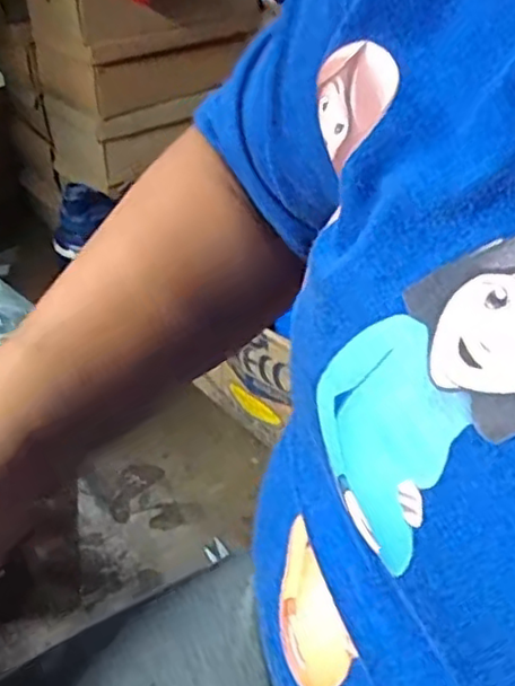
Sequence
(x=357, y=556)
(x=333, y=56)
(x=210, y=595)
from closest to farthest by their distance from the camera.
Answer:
(x=357, y=556), (x=333, y=56), (x=210, y=595)

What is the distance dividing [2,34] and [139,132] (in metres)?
0.35

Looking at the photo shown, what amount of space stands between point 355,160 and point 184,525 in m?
0.74

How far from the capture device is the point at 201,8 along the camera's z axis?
1048 millimetres

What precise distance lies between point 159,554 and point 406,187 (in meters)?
0.74

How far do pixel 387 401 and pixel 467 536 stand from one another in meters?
0.04

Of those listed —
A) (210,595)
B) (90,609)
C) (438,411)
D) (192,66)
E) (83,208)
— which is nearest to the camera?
(438,411)

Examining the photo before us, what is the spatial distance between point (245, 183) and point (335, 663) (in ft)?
0.67

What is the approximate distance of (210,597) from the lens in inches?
12.66

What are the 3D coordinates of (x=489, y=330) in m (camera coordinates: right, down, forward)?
(0.049, -0.003, 0.156)

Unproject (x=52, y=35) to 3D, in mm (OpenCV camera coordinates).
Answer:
(-304, -456, 1057)

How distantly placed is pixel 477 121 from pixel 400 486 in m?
0.09

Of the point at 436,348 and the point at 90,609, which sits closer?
the point at 436,348

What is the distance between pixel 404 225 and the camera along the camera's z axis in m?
0.18

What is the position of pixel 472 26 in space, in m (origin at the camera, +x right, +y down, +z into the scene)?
(0.054, -0.079, 0.180)

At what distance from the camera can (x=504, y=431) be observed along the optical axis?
14.5cm

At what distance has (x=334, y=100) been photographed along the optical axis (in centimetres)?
21.0

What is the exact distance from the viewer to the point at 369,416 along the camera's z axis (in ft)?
0.56

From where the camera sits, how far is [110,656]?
0.981 feet

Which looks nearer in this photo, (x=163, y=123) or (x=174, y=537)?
(x=174, y=537)

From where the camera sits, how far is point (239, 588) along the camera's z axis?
32.2 cm

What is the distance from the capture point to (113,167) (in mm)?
1072

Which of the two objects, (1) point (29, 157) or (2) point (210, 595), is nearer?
(2) point (210, 595)
